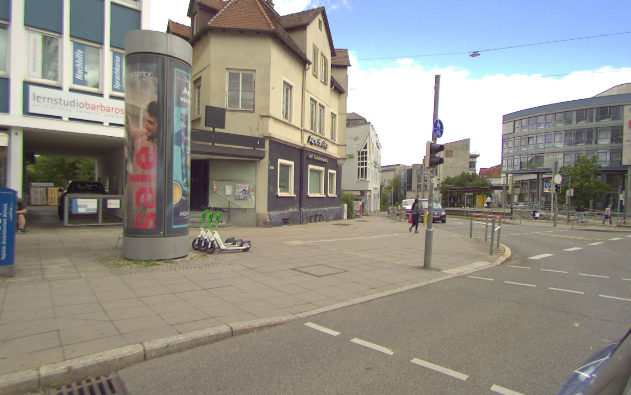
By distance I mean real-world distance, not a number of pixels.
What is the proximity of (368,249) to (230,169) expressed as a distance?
8.18 meters

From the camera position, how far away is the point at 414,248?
10.7 m

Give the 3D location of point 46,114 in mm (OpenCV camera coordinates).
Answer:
(-8534, -2520, 10881)

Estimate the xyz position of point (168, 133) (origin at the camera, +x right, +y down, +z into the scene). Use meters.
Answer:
(-3.21, -1.34, 7.58)

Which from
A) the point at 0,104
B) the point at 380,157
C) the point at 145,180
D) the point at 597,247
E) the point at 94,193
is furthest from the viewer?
the point at 380,157

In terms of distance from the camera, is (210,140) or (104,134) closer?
(104,134)

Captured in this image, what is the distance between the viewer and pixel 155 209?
753cm

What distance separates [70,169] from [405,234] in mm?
28788

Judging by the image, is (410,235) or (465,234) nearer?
(410,235)

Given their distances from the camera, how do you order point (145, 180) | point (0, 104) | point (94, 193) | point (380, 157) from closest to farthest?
point (145, 180), point (0, 104), point (94, 193), point (380, 157)

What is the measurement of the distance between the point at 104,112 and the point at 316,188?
42.5 feet

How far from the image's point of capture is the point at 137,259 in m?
7.28

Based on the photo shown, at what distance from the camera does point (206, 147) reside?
13.8 metres

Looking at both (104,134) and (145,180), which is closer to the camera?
(145,180)

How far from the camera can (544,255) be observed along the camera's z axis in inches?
406

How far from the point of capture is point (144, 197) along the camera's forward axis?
7462mm

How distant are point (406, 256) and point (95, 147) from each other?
14.4 meters

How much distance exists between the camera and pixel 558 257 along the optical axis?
9.86 metres

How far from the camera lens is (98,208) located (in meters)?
12.5

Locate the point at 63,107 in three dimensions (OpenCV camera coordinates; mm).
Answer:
(-8159, -2798, 11105)

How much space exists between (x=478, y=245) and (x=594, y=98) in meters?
63.0

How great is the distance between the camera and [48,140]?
1346cm

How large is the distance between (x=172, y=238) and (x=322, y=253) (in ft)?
12.5
